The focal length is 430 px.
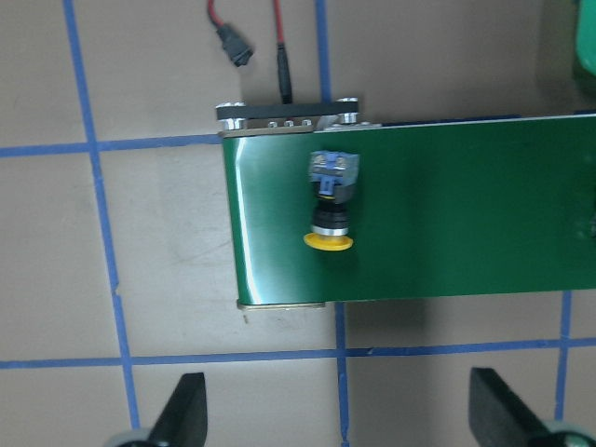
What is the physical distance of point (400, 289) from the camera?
0.379 metres

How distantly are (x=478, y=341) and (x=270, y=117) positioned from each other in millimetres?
323

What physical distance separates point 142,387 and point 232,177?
28.3cm

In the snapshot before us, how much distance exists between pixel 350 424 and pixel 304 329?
0.127 metres

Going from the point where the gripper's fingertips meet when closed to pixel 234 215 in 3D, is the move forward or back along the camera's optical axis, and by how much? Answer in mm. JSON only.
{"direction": "forward", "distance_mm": 215}

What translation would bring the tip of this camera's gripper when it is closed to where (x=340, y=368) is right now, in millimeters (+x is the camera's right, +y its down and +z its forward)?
(32, 101, 317)

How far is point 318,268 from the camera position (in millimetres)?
379

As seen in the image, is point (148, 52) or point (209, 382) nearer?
point (148, 52)

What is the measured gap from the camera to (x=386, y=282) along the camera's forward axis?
1.243 feet

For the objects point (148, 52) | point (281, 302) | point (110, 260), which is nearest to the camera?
point (281, 302)

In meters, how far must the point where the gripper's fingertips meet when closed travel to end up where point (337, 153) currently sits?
0.228

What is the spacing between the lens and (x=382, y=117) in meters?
0.422

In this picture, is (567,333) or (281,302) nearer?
(281,302)

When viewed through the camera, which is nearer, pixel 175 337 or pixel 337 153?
pixel 337 153

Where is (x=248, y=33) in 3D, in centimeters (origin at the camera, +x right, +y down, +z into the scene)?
(-5.0, -18.1, 40.9)

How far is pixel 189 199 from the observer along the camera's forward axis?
1.458 ft

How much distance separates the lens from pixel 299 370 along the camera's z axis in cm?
47.9

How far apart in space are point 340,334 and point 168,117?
28.8cm

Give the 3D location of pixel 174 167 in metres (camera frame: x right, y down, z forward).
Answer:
(-0.128, -0.059, 0.438)

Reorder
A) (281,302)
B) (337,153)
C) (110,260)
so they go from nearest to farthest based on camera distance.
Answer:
(337,153), (281,302), (110,260)

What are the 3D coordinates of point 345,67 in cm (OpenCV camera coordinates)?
(4.3, -15.1, 41.3)

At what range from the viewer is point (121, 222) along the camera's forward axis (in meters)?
0.451

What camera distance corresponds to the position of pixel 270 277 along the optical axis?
38.2cm

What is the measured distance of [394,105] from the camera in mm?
419

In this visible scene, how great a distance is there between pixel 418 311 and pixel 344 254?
5.49 inches

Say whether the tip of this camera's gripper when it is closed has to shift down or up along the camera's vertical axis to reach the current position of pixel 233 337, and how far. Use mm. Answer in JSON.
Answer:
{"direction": "down", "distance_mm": 66}

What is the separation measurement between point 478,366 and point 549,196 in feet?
0.687
